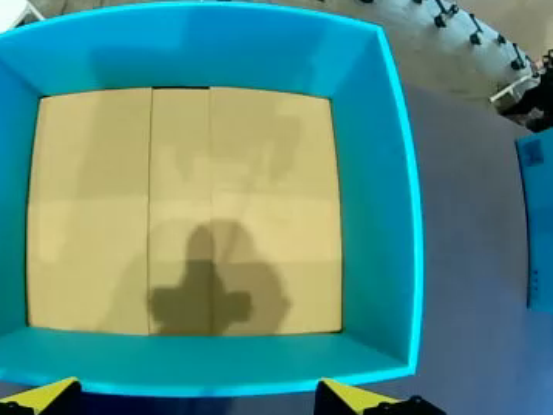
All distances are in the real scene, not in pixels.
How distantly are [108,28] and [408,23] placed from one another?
1827 mm

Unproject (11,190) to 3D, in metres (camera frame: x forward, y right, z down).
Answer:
(0.254, -0.265, -0.029)

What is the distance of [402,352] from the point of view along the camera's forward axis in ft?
0.76

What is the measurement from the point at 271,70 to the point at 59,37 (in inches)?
8.36

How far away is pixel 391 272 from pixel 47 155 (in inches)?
14.72

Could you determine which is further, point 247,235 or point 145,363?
point 247,235

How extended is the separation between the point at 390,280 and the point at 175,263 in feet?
0.69

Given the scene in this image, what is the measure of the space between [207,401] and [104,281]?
0.18 m

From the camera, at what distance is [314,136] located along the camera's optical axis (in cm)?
37.6

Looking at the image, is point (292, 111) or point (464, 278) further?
point (464, 278)

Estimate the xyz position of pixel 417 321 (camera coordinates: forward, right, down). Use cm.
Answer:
(22.7, 11.4, 8.2)

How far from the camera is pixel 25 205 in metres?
0.28

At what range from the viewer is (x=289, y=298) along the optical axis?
0.34m

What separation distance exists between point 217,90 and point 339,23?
16.4 cm

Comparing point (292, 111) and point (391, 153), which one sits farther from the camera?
point (292, 111)

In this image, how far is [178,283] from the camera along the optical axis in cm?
31.5

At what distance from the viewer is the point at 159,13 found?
0.740 feet

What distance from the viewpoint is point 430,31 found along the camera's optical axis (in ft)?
5.16

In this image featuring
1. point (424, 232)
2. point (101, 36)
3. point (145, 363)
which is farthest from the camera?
point (424, 232)

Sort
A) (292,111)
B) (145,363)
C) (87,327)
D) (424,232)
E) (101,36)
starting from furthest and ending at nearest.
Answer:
(424,232)
(292,111)
(87,327)
(101,36)
(145,363)

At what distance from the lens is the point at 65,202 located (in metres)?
0.30

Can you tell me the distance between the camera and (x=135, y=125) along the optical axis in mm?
330

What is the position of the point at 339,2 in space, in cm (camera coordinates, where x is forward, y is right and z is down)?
(144.2, 38.4, -106.7)
